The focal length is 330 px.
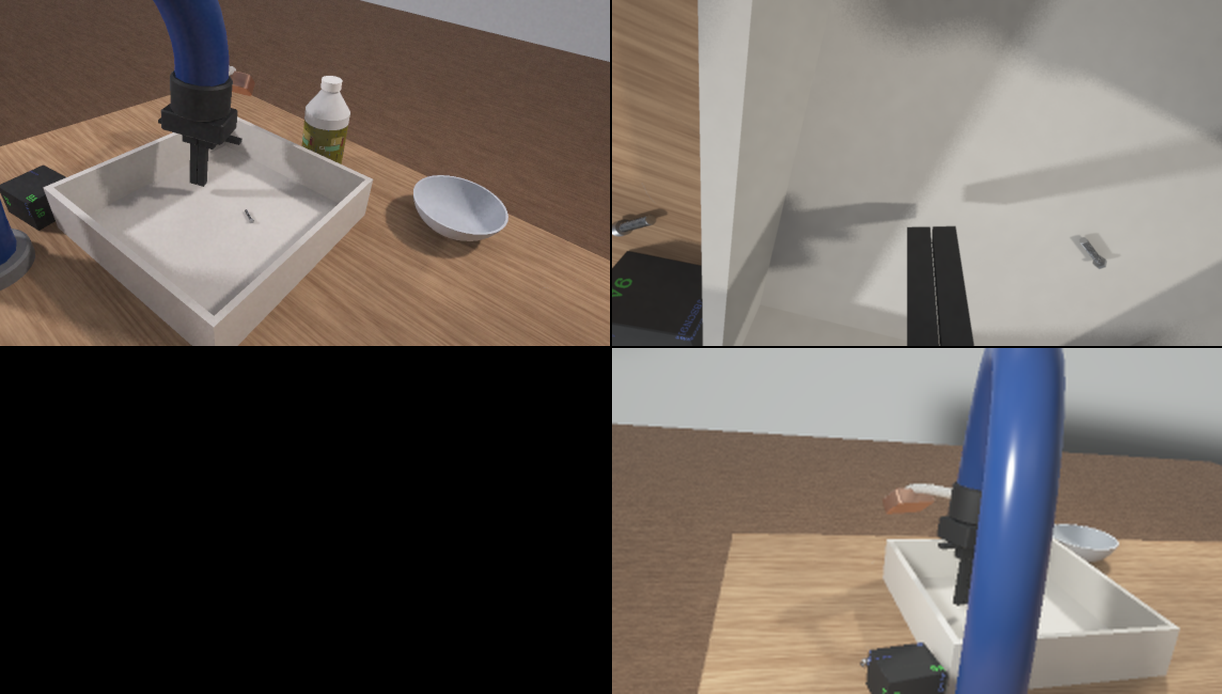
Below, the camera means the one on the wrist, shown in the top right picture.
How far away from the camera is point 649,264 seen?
0.213 metres

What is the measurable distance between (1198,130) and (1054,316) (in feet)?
0.515

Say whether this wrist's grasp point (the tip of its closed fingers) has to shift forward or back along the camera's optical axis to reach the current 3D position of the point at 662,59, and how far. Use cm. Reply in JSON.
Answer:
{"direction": "back", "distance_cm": 2.6}

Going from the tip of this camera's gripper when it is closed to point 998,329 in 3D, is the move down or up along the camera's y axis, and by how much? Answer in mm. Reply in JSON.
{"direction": "down", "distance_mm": 91}

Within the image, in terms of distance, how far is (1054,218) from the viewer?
16.8 centimetres

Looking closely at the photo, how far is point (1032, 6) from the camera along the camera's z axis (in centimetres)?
10.4

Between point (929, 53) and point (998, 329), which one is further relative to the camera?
point (998, 329)

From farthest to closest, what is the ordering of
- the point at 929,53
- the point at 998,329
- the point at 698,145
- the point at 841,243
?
the point at 998,329
the point at 841,243
the point at 698,145
the point at 929,53

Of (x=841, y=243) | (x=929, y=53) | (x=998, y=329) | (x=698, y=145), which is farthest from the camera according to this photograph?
(x=998, y=329)

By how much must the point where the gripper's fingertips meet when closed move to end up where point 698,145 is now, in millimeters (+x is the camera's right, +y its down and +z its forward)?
(-108, -41, 1)

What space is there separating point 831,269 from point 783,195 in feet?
0.234

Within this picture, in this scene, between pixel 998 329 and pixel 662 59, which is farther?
pixel 998 329

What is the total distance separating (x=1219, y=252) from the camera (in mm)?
177

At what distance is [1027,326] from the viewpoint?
245mm

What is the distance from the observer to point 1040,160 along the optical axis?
0.472ft

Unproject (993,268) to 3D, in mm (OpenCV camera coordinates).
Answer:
(46, 58, 199)

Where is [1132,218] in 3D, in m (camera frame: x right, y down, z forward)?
(0.107, 0.023, 0.164)

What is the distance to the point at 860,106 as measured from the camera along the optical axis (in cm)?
13.2

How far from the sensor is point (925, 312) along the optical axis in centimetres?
11.7

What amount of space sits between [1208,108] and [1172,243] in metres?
0.084

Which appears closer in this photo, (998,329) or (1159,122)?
(1159,122)

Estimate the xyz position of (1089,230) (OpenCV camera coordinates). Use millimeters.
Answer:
(90, 30, 172)

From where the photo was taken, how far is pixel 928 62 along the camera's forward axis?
0.118m

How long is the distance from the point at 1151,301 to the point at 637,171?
308mm

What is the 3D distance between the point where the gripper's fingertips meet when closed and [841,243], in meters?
0.064

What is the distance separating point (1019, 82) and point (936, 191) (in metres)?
0.064

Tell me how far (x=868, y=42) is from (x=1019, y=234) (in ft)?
0.407
